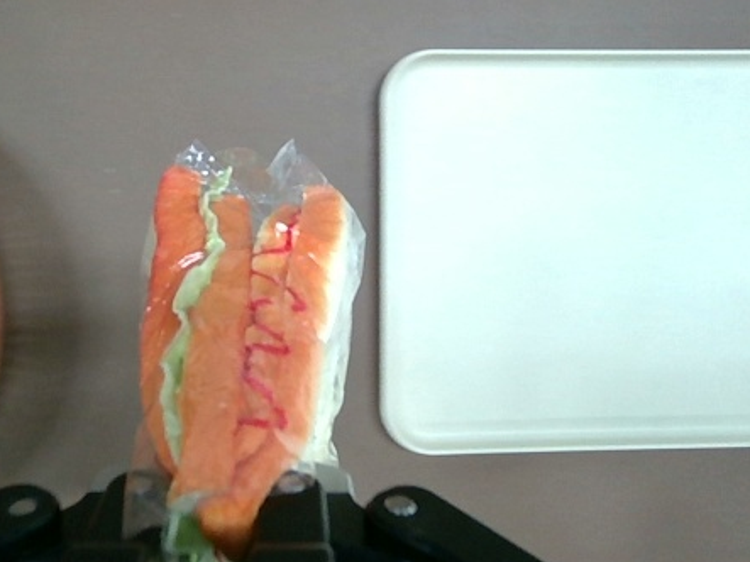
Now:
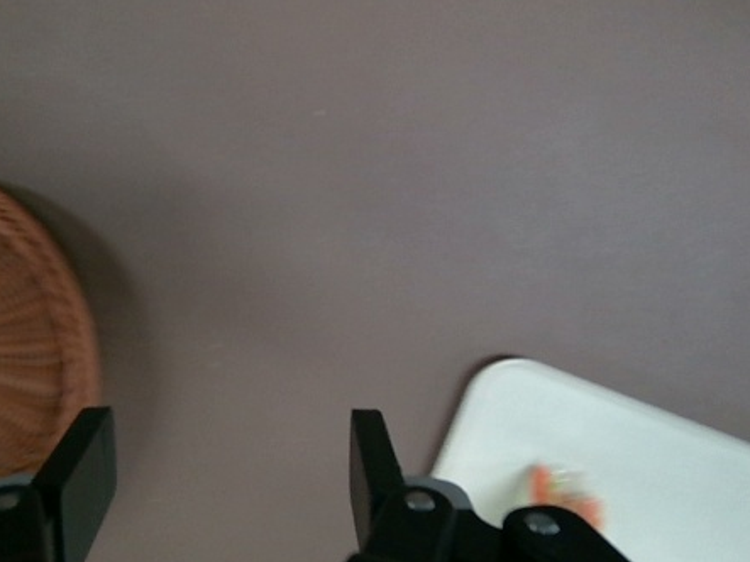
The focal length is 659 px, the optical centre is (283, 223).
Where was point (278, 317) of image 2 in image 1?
[157, 118]
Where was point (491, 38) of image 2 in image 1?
out of view
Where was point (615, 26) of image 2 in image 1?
out of view
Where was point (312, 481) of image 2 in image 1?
hidden
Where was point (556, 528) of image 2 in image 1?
on the gripper
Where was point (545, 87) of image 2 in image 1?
out of view
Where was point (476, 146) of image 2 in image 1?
out of view
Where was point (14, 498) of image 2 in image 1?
on the gripper
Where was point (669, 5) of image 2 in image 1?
out of view
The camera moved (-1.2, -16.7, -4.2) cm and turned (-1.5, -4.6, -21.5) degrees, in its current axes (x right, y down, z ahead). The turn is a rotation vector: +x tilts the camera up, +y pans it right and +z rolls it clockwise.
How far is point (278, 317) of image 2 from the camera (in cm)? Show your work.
Match in image 1: (157, 118)
Lens distortion: small
With the camera's turn undone = (157, 118) rotated by (1.5, 4.6, 21.5) degrees = (259, 73)
Parallax in y = 73 - 317 = -244 px
Pixels from centre = 73 - 223 = -150 px
Depth = (focal length × move down - pixels from centre × move ahead) / parallax = (659 × (-16.7) - (-150) × (-4.2)) / (-244) = (-11005.3 - 630) / (-244) = -11635.3 / (-244) = 47.7 cm
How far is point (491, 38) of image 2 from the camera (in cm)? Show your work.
Match in image 1: out of view, so can't triangulate
Depth ≈ 45.3 cm
